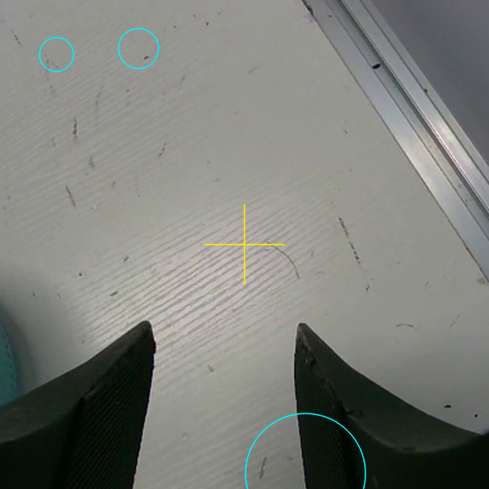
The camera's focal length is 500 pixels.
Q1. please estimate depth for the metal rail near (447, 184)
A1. 302 mm.

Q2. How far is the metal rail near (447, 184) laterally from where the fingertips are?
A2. Right 129 mm.

